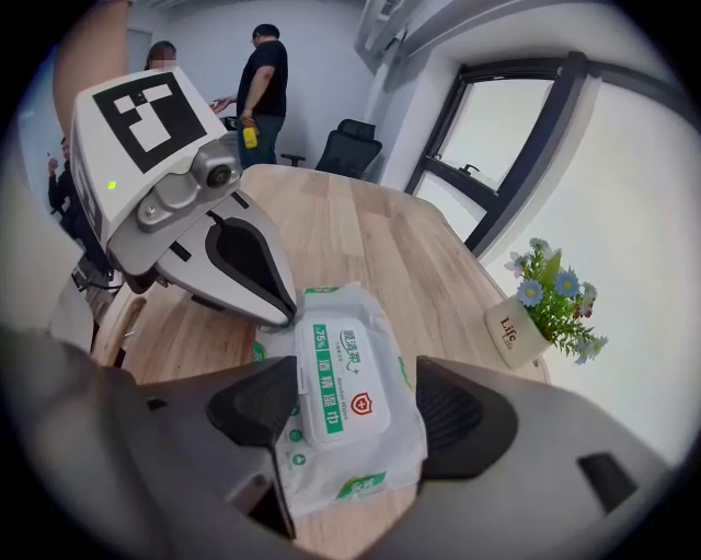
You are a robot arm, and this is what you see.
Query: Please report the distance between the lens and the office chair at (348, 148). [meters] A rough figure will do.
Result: 1.23 meters.
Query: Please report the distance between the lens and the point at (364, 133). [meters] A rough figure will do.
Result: 1.16 meters.
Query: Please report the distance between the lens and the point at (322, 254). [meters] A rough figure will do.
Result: 0.26 meters.
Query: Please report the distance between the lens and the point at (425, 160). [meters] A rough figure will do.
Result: 1.14 meters.
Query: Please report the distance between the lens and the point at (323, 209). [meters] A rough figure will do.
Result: 0.37 meters.
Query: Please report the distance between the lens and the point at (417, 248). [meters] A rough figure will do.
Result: 0.36 meters.
